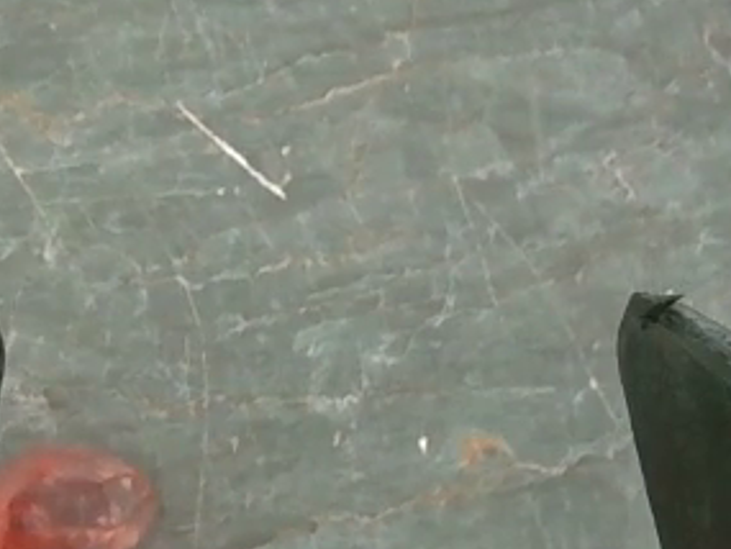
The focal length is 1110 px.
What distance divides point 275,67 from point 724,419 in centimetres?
41.1

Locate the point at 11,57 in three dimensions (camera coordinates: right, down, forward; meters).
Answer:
(-0.164, -0.100, 0.501)

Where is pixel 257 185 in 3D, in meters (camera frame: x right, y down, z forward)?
(-0.047, -0.039, 0.477)

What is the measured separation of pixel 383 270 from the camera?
0.46 metres

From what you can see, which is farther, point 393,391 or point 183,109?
point 183,109

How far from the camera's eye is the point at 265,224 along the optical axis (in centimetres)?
46.9

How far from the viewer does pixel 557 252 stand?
18.49 inches

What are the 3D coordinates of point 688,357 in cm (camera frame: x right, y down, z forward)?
(3.6, 0.9, 12.6)

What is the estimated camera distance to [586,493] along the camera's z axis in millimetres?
428

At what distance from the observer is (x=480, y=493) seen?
1.397 feet

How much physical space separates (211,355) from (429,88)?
15.9 centimetres

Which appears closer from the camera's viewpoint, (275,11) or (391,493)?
(391,493)

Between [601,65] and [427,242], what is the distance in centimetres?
12.5

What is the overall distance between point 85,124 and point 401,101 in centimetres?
14.2

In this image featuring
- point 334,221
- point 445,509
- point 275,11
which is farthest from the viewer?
point 275,11

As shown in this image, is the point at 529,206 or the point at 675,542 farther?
the point at 529,206

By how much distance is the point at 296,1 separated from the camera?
0.52m

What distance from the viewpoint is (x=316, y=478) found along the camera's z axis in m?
0.42

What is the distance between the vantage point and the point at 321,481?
0.42 metres

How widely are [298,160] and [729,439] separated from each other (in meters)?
0.38

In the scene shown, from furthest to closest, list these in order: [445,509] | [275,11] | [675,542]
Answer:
1. [275,11]
2. [445,509]
3. [675,542]

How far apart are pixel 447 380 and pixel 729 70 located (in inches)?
8.07

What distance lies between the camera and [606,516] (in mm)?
424
